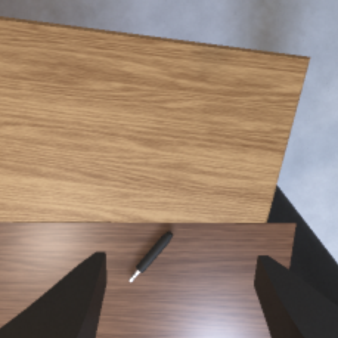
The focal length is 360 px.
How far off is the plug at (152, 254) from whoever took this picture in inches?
10.8 in
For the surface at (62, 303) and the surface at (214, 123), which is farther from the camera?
The surface at (214, 123)
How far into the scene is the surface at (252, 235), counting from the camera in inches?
11.0 in
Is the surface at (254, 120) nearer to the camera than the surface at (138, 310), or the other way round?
The surface at (254, 120)
